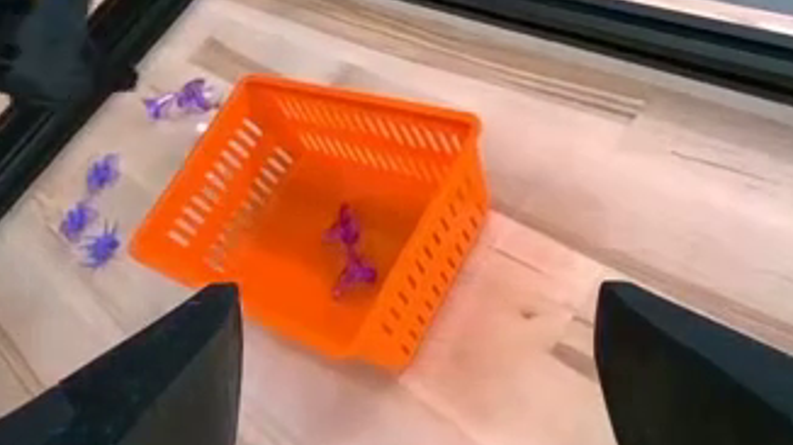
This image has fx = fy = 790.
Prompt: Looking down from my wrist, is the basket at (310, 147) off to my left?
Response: Yes.

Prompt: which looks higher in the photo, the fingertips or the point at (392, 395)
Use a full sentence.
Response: The fingertips are higher in the photo.

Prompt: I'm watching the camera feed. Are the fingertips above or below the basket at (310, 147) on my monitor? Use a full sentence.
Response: In the frame, the fingertips are below the basket at (310, 147).

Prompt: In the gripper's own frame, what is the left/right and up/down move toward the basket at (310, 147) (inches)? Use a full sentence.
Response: It's 1.4 inches left and 3.1 inches down in the gripper's frame.

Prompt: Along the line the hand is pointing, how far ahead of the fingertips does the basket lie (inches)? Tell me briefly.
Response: Roughly 12.3 inches.

